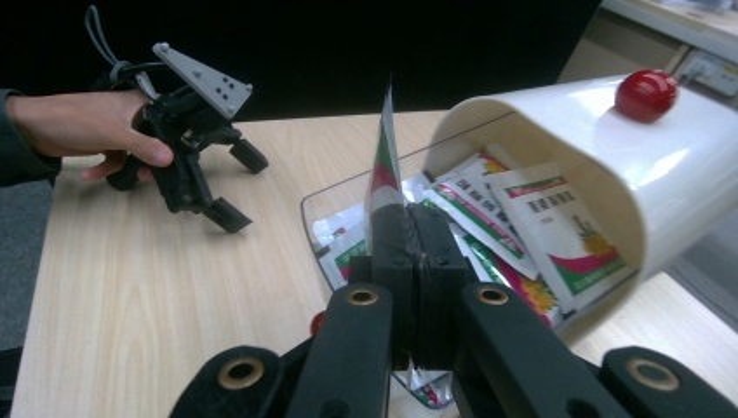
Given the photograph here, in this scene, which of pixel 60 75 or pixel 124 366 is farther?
pixel 60 75

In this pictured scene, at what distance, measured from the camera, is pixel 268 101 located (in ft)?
3.085

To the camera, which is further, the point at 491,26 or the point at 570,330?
the point at 491,26

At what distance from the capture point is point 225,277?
1.063ft

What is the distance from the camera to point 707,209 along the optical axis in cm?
17.9

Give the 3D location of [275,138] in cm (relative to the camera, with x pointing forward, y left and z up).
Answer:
(48.9, 12.0, 9.1)

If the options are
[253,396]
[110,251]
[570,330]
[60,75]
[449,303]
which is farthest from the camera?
[60,75]

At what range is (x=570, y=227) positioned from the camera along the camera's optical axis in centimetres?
20.6

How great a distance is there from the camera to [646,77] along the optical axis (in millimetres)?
180

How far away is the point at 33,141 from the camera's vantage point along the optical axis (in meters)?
0.308

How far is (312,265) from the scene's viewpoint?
1.149 ft

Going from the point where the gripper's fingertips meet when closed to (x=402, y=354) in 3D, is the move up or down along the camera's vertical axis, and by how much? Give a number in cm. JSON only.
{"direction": "down", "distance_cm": 2.5}

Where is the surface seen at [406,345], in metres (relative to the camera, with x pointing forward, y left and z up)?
(0.081, -0.008, -0.029)

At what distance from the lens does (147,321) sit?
284mm

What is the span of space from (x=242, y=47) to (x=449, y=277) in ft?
2.918

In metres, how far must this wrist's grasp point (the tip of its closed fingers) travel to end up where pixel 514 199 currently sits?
0.114

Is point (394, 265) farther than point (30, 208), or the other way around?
point (30, 208)

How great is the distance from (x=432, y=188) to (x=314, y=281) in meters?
0.174

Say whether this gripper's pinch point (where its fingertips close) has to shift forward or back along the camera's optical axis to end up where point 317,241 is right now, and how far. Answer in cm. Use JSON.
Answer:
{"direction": "forward", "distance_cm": 9.2}

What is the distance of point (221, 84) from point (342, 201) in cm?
18.1

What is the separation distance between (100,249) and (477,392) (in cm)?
35.5

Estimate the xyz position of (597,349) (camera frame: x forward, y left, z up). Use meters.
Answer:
(0.337, -0.206, -0.126)

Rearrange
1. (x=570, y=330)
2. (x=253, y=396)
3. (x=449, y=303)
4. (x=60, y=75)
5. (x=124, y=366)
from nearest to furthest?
1. (x=253, y=396)
2. (x=449, y=303)
3. (x=570, y=330)
4. (x=124, y=366)
5. (x=60, y=75)

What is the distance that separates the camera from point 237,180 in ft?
1.368

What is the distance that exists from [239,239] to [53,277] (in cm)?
14.3

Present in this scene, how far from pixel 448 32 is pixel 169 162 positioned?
3.002ft

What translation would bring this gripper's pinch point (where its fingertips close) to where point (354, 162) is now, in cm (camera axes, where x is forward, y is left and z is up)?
(36.6, 2.7, 6.4)
